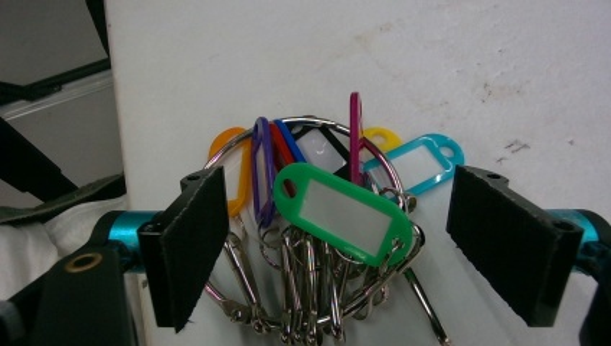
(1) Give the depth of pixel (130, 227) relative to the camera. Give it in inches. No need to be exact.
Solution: 3 inches.
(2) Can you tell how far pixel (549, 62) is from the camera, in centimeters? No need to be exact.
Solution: 15 centimeters.
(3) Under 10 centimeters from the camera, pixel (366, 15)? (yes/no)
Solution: No.
